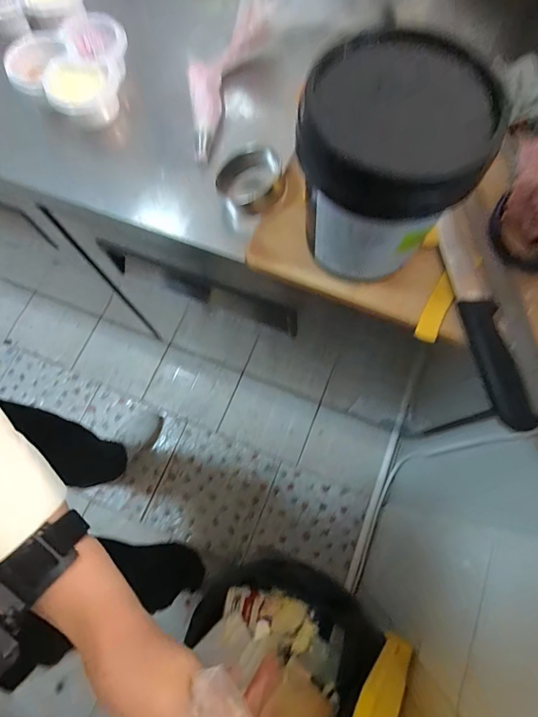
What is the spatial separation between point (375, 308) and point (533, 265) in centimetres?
16.5

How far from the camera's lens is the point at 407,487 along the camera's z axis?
0.936m

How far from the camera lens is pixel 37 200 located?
0.489 metres

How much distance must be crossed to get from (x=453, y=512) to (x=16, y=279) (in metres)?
1.392

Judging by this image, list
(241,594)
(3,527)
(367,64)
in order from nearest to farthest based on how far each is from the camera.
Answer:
(3,527), (367,64), (241,594)

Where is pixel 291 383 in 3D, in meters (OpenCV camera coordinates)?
(0.065, 0.070, 1.113)

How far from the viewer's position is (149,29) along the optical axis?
67.3 centimetres

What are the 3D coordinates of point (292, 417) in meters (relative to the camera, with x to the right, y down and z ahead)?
(0.069, 0.169, 1.119)

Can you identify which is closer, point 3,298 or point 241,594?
point 241,594

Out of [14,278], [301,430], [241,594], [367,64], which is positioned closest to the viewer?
[367,64]

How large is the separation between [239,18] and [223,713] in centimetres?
65.5

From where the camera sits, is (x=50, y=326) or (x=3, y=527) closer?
(x=3, y=527)

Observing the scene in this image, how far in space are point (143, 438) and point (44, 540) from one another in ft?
2.953

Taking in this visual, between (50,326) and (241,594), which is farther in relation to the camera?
(50,326)

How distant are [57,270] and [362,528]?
1.241 metres

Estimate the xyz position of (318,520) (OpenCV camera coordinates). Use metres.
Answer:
(0.135, 0.438, 1.053)

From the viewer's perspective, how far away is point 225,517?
42.57 inches

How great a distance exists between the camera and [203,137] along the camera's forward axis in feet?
1.473

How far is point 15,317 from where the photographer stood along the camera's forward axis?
1229 mm

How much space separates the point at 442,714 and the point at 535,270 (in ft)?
1.755

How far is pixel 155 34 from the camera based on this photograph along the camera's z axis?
69.0 cm

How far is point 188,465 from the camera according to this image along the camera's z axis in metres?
1.113

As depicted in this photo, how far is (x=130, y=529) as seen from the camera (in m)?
1.056
